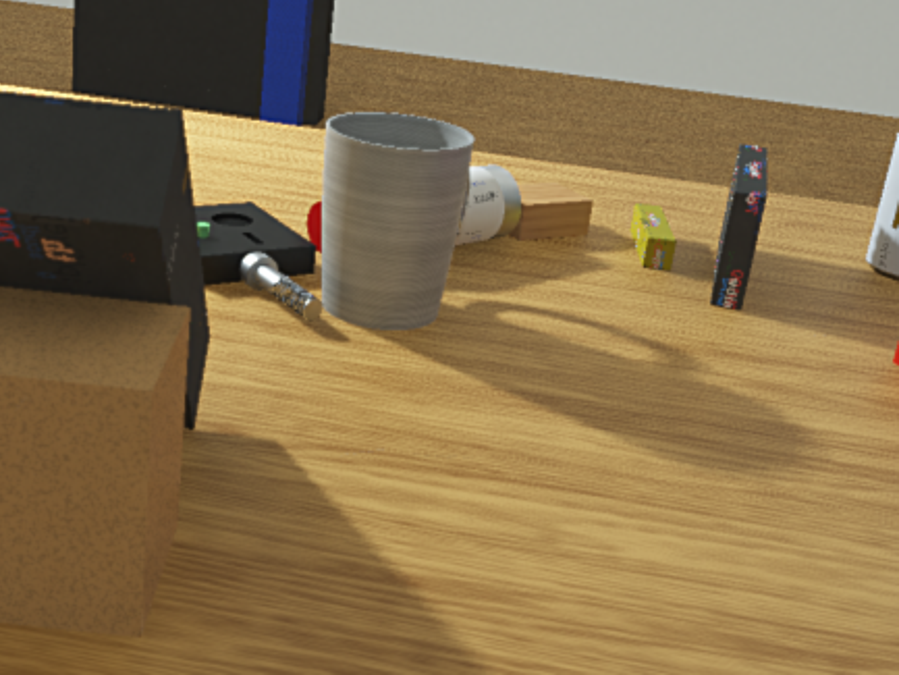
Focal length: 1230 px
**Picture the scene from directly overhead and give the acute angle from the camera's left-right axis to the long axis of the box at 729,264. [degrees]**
76

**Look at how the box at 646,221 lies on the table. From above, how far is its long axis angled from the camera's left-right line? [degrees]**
88

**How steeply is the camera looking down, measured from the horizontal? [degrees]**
22

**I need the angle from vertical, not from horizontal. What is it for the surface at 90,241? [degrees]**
41

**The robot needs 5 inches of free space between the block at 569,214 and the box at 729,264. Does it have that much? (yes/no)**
no

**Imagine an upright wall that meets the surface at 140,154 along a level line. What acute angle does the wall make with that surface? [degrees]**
49

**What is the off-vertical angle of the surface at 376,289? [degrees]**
6

